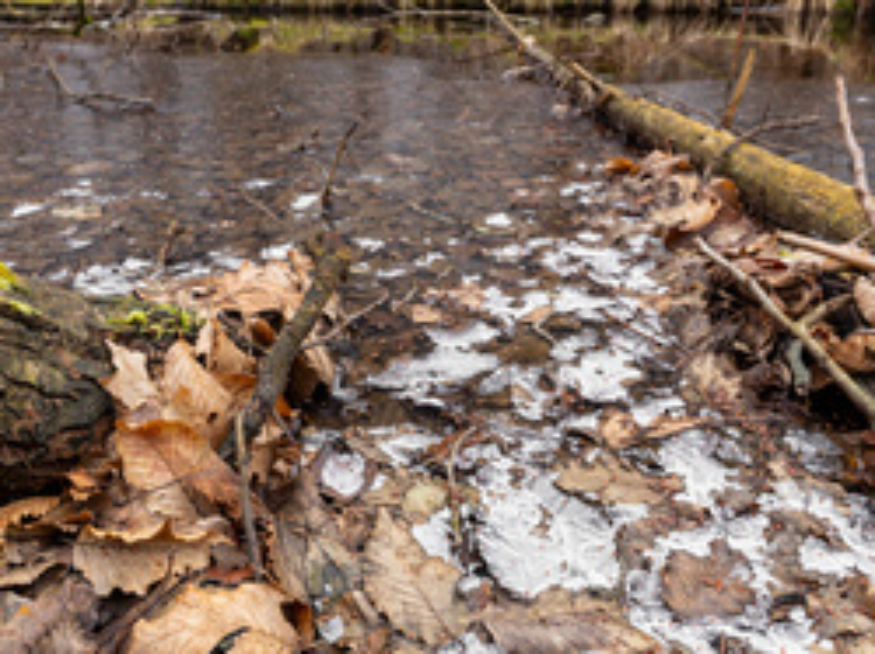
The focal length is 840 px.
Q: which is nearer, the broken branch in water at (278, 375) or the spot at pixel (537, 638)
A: The spot at pixel (537, 638) is closest.
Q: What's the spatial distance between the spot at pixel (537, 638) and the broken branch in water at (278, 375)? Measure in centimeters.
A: About 29.7 cm.
